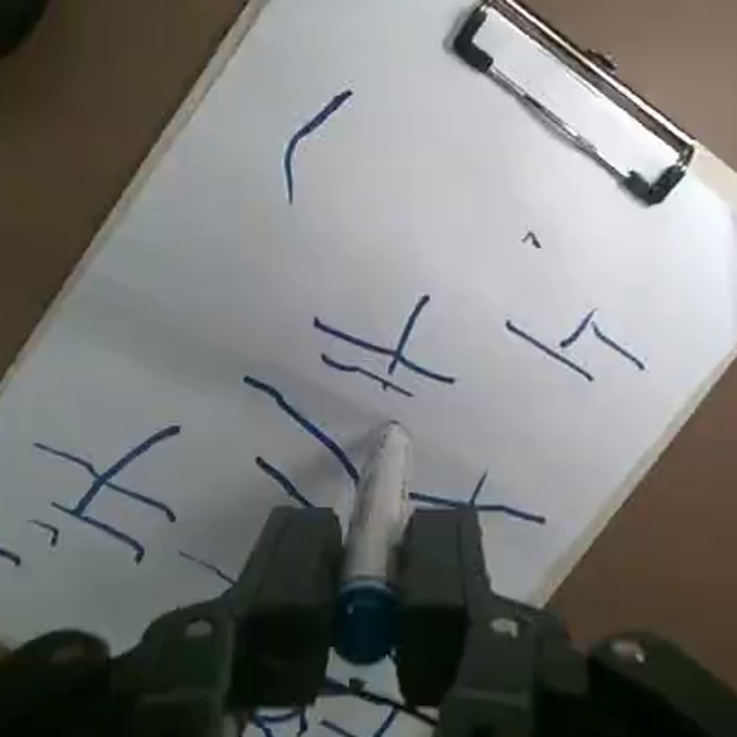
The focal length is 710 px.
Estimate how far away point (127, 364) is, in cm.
26.0
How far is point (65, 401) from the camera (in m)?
0.261
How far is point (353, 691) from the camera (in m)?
0.288
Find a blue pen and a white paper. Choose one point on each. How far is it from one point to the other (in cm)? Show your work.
Blue pen: at (381, 521), depth: about 15.1 cm
White paper: at (252, 261), depth: about 25.7 cm
Offset across the image: about 8.3 cm
Depth offset = 25.7 - 15.1 = 10.6 cm
Straight-line distance = sqrt(offset across the image^2 + depth offset^2) = sqrt(8.3^2 + 10.6^2) = 13.5 cm
